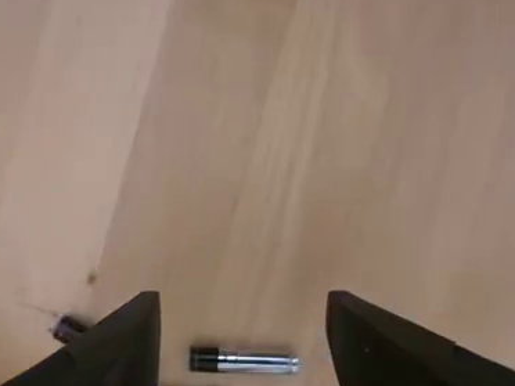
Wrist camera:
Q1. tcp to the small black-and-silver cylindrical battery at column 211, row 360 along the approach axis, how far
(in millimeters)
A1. about 50 mm

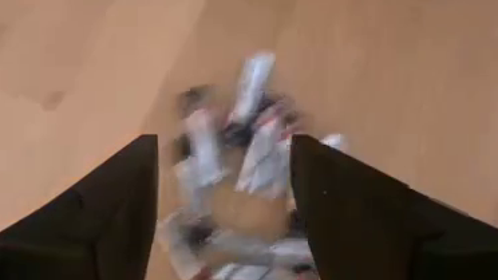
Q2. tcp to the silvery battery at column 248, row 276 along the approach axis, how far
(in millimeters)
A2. about 66 mm

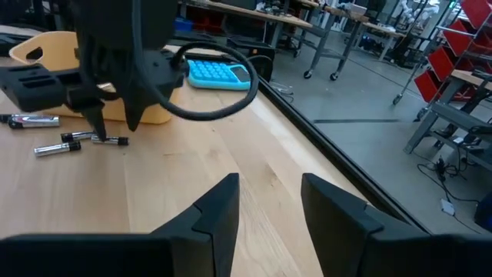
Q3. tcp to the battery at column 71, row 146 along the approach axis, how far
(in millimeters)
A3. about 172 mm

